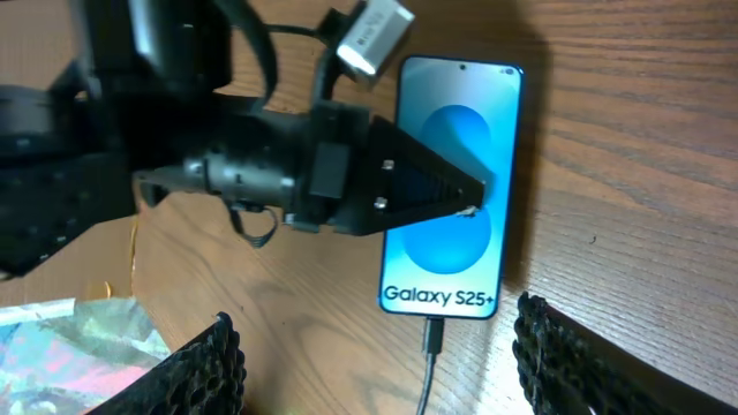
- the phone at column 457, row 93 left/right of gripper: Right.
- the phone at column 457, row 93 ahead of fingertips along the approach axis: 15.3 cm.
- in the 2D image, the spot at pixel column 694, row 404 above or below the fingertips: Below.
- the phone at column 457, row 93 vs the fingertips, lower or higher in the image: Higher.
